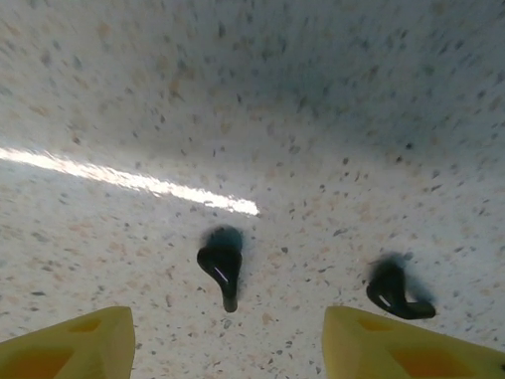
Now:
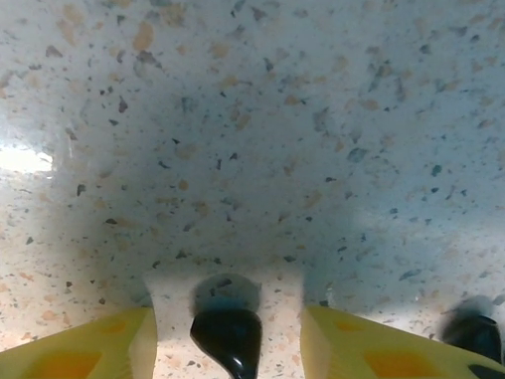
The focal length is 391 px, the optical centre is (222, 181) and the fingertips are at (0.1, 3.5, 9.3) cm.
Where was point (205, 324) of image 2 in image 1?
[205, 258]
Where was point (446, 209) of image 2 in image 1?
[357, 186]
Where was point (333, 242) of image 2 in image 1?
[286, 205]
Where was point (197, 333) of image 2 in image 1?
[202, 265]
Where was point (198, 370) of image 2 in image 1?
[204, 294]
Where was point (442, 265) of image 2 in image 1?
[362, 226]
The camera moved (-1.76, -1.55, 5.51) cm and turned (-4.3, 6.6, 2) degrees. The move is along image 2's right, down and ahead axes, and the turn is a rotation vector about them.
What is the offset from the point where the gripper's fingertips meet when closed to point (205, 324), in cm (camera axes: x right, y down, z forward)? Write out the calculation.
In image 1: (205, 258)
Lens distortion: small
Without the rotation = (205, 258) rotated by (4.3, -6.6, -2) degrees = (162, 230)
Shift in y = 230 - 324 = -94 px
Pixels from centre = 230 - 181 = 49 px
Depth = (focal length * move down - pixels from centre * move ahead) / shift = (391 * (-1.55) - 49 * 5.51) / (-94) = (-606.05 - 269.99) / (-94) = -876.04 / (-94) = 9.3 cm
Right of the camera = (x - centre x) * depth / focal length = (205 - 222) * 9.3 / 391 = -0.4 cm
Down from the camera = (y - centre y) * depth / focal length = (324 - 181) * 9.3 / 391 = 3.4 cm
From the fingertips = (right, down, depth) - fingertips = (-0.4, 3.4, 9.3) - (0.1, 3.5, 9.3) = (-0.5, -0.1, 0.0) cm
Would closing now pinch that exact spot? yes
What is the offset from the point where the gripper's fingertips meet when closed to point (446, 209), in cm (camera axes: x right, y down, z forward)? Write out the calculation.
In image 1: (357, 186)
Lens distortion: small
Without the rotation = (357, 186) rotated by (4.3, -6.6, -2) degrees = (308, 153)
Shift in x = 308 - 446 = -138 px
Pixels from centre = 308 - 222 = 86 px
Depth = (focal length * move right - pixels from centre * move ahead) / shift = (391 * (-1.76) - 86 * 5.51) / (-138) = (-688.16 - 473.86) / (-138) = -1162.02 / (-138) = 8.4 cm
Right of the camera = (x - centre x) * depth / focal length = (446 - 222) * 8.4 / 391 = 4.8 cm
Down from the camera = (y - centre y) * depth / focal length = (209 - 181) * 8.4 / 391 = 0.6 cm
From the fingertips = (right, down, depth) - fingertips = (4.8, 0.6, 8.4) - (0.1, 3.5, 9.3) = (4.7, -2.9, -0.9) cm
Would closing now pinch that exact spot? no
